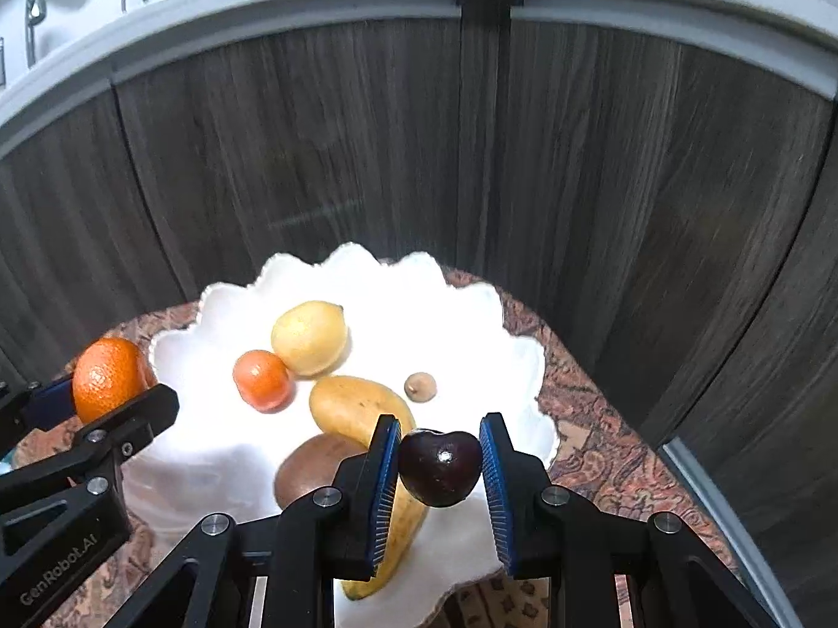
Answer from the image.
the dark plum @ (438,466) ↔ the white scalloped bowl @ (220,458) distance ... 20.7 cm
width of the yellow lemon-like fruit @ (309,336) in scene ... 5.6 cm
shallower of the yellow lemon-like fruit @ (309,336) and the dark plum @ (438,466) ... the dark plum
